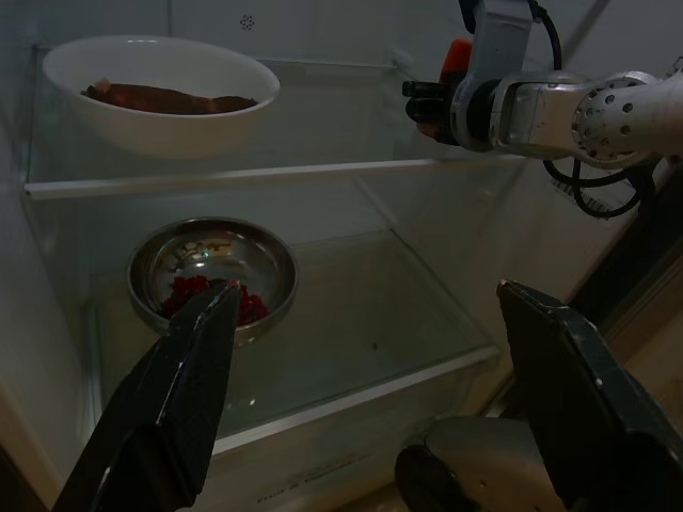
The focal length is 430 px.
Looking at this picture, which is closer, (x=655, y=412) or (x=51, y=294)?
(x=655, y=412)

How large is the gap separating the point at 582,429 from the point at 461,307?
1.710ft

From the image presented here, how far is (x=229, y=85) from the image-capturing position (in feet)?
1.160

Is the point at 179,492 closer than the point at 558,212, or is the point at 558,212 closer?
the point at 179,492

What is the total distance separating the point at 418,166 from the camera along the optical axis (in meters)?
0.380

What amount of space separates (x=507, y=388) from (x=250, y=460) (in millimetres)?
334

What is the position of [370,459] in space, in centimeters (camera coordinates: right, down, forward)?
(3.8, 26.3, 55.2)

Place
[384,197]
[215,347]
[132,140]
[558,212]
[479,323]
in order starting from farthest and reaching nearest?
[384,197] > [479,323] > [558,212] > [132,140] > [215,347]

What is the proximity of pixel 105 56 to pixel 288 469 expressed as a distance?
430 millimetres

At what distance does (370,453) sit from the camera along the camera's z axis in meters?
0.543

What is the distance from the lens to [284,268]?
0.470 m

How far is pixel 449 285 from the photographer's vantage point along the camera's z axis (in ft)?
1.944

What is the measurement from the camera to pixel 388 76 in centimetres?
60.1

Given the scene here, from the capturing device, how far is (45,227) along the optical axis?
0.296m

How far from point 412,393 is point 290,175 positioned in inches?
11.75

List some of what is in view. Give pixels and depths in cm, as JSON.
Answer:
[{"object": "steel bowl", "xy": [213, 273], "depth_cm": 47.9}]

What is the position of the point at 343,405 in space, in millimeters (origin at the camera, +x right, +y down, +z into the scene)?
(1, 149, 427)

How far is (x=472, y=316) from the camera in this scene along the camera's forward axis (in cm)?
56.4
